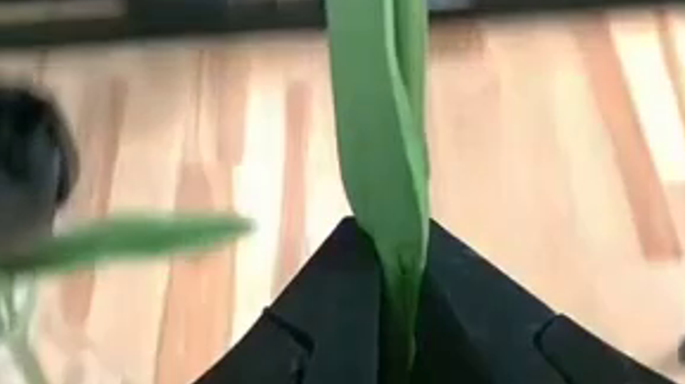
Which one is closer up, pixel x=79, y=335 or pixel x=650, y=382? Return JSON. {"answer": "pixel x=650, y=382"}
Which one is closer up, pixel x=50, y=344 or pixel x=119, y=100? Return JSON. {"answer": "pixel x=50, y=344"}
Find out if pixel x=299, y=235 is farther than 9in from the camera
Return JSON. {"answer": true}
How far does the camera sit from pixel x=648, y=354? [inches] Return JSON. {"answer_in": 16.7}
What's the camera depth reading for pixel x=626, y=219? [inches] Return JSON. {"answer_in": 18.4}
